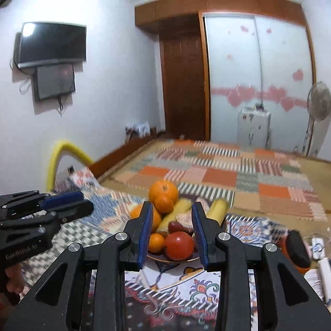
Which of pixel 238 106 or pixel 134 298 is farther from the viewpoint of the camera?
pixel 238 106

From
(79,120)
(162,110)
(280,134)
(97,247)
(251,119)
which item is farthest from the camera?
(162,110)

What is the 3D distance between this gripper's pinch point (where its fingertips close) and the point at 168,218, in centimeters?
16.3

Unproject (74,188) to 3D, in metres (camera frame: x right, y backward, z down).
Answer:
(-0.454, -0.683, 0.113)

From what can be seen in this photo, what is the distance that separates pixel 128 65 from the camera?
185.8 centimetres

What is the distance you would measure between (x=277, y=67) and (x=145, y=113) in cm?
209.3

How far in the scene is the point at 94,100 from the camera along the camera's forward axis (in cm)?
146.9

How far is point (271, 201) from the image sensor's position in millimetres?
589

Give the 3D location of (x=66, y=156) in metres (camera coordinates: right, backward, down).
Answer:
(-0.923, -1.253, -0.093)

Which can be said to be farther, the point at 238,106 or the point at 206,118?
the point at 206,118

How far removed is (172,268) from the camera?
223 mm

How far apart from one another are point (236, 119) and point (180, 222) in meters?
1.97

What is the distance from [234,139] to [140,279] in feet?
6.88

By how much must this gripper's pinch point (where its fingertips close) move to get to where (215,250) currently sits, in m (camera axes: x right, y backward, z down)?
(0.020, 0.059, 0.004)

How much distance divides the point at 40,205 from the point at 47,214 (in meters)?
0.04

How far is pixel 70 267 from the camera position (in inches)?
2.00

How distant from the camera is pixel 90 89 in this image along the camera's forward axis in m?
1.38

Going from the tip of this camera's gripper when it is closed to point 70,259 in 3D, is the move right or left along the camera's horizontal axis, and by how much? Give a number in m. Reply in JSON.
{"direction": "left", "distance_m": 0.051}

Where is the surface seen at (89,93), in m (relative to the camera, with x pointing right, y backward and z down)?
(-0.798, -1.387, -0.755)

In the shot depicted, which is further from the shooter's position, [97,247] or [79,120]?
[79,120]

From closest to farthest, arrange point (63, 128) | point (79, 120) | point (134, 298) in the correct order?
point (134, 298) → point (63, 128) → point (79, 120)

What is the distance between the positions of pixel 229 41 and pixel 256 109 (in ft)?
3.26

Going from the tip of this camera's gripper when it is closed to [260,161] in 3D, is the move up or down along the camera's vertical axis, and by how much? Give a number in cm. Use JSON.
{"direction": "up", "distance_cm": 7.4}

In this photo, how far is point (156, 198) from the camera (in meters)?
0.31

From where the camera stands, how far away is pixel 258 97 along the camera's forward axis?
1.60 m

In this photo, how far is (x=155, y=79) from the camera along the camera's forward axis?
2559 mm

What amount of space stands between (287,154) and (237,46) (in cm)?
148.0
